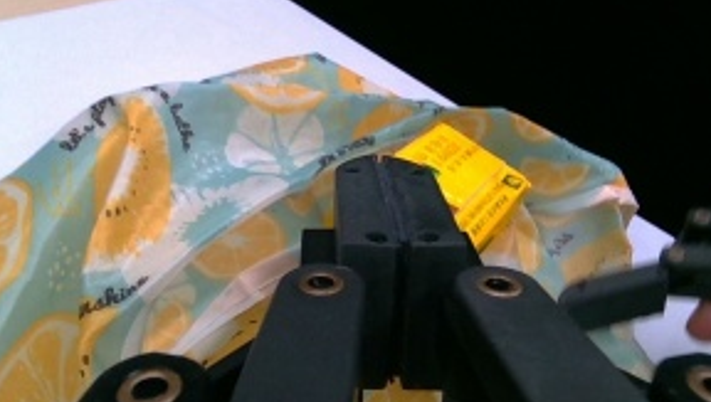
### What is the depth value of the yellow box seen at (x=467, y=181) (meters)? Use a full sentence.
The distance from the camera to the yellow box seen at (x=467, y=181) is 0.163 meters.

### Looking at this photo, is the spot at (x=262, y=6) or the spot at (x=322, y=250) farther from where the picture was taken? Use a full sentence.
Between the spot at (x=262, y=6) and the spot at (x=322, y=250), the object deeper in the scene is the spot at (x=262, y=6).

### Compute the depth of the spot at (x=11, y=144) in camera coordinates. Measure in meters. Use a full sentence.
Relative to the camera, the spot at (x=11, y=144) sits at a depth of 0.280 meters.

### Say whether the spot at (x=28, y=134) sits closer to the lens than the spot at (x=438, y=274) does. Return a boolean.
false

### Depth to the spot at (x=539, y=294), please. Measure in meters. Use a full sentence.
Relative to the camera, the spot at (x=539, y=294) sits at a depth of 0.075 meters.

### What is the distance between the camera and the spot at (x=122, y=8) (meters)? Use a full sentence.
The estimated depth of the spot at (x=122, y=8) from the camera is 0.405 meters.

